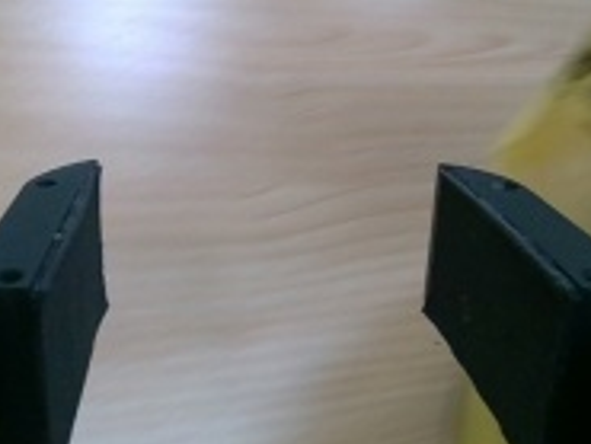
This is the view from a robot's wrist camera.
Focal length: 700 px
The 3D distance between pixel <394, 196> and pixel <231, 27> comes to 10 cm.
Measured from the camera, pixel <327, 317> is 21 cm away.
Ranking pixel <324, 289> and pixel <436, 33> by depth, the farther comes out as pixel <436, 33>.
The 3D distance between pixel <324, 289> and pixel <458, 23> comes to 20 cm.
The distance between the camera and pixel <394, 196> comes out to 26 cm.
